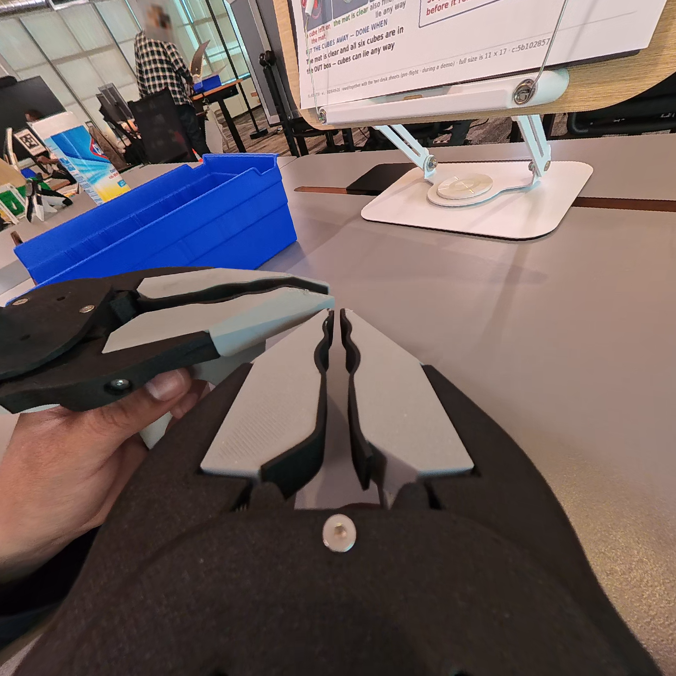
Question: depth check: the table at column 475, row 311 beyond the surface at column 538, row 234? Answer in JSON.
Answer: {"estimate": false}

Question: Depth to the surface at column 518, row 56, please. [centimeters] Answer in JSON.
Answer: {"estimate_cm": 17.3}

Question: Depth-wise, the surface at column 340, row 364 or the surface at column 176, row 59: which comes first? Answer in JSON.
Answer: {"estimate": "surface at column 340, row 364"}

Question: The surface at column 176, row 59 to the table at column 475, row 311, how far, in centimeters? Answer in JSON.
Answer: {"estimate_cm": 427.0}

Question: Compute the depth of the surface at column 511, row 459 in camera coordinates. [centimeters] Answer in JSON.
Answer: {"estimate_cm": 6.6}

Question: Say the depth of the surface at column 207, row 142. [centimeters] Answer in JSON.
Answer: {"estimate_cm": 422.6}

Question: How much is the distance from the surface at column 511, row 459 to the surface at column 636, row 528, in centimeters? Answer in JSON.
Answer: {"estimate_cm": 11.6}

